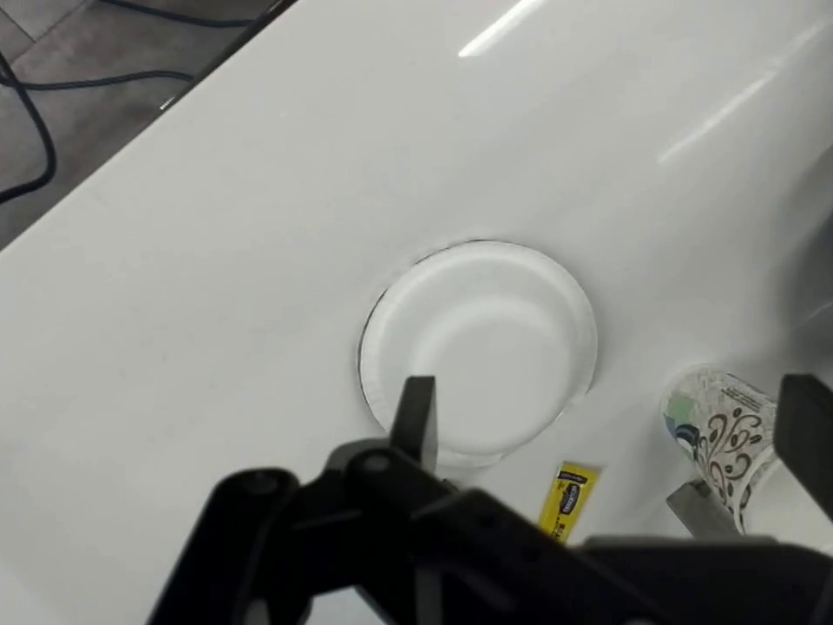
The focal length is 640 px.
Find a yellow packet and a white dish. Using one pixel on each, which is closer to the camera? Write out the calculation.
Yellow packet: at (567, 498), depth ~ 46.6 cm
White dish: at (495, 347), depth ~ 36.6 cm
Compare the depths: 36.6 < 46.6
Closer: white dish
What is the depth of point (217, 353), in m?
0.364
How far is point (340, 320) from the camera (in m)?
0.377
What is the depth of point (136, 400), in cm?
36.2
